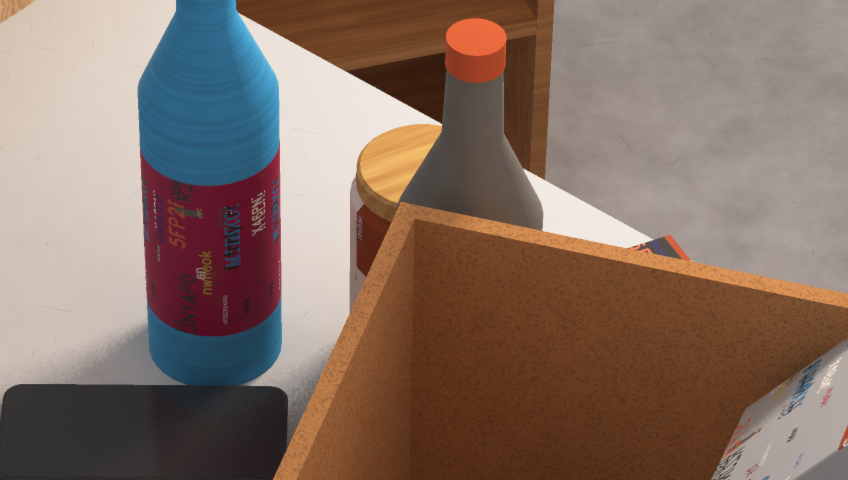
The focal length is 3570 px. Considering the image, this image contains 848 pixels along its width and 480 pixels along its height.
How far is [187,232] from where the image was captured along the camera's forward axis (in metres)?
1.936

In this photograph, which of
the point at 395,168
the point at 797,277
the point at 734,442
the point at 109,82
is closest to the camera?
the point at 734,442

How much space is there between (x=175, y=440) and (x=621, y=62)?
62.45 inches

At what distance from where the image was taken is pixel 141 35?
2.251m

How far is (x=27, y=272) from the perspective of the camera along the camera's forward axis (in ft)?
6.829

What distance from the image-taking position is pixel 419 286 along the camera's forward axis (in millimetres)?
1815

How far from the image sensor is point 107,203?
2129 mm

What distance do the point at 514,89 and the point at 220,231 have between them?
4.480 feet

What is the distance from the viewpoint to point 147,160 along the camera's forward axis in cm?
192.4

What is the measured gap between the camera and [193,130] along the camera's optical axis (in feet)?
6.194

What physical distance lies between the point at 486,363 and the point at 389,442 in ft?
0.211

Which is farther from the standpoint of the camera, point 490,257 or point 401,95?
point 401,95

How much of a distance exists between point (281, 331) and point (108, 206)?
0.160 m

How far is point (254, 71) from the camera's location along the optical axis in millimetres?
1893

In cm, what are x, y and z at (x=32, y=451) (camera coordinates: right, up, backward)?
(-21.5, -11.6, -195.8)

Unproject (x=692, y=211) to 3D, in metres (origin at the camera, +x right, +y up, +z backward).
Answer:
(0.250, 0.027, -3.326)

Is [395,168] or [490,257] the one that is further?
[395,168]
